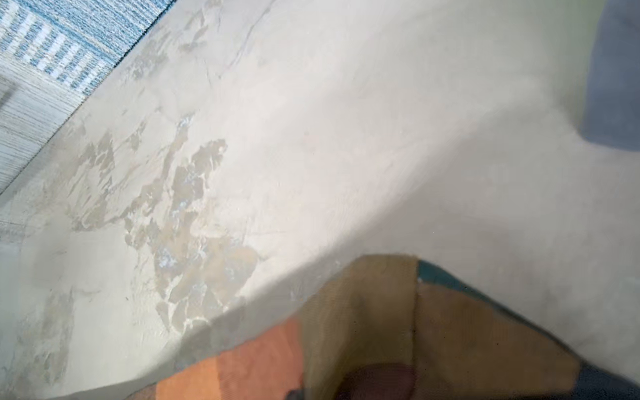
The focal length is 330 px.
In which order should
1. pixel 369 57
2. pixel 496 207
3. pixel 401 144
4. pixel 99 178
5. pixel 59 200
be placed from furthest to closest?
pixel 59 200 → pixel 99 178 → pixel 369 57 → pixel 401 144 → pixel 496 207

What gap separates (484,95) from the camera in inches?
5.48

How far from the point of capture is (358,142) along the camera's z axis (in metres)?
0.170

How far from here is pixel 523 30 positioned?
0.450ft

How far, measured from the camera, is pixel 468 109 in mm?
141

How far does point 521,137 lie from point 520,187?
0.062 feet

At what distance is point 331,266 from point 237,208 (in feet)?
0.260

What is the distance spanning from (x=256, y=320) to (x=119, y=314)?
0.146m

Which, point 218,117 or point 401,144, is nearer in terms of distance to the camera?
point 401,144

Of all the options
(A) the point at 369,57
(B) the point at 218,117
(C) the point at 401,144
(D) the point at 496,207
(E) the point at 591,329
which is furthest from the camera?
(B) the point at 218,117

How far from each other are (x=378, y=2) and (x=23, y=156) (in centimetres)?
58.4

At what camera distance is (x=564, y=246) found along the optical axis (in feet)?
0.359

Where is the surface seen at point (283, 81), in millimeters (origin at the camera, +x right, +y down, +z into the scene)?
(-22, -69, 215)

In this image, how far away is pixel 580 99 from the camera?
119 mm

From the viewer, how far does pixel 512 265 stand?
4.59 inches

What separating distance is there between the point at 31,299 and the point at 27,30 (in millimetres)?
271

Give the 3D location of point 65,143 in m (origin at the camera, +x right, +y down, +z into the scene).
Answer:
(-0.313, -0.064, 0.425)

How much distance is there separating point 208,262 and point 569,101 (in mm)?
198

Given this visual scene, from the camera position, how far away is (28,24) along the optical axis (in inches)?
14.59

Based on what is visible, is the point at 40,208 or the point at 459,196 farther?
the point at 40,208

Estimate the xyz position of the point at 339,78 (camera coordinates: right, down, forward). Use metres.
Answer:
(0.011, -0.062, 0.188)

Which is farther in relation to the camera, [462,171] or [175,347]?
[175,347]

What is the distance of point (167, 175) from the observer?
26.7 cm
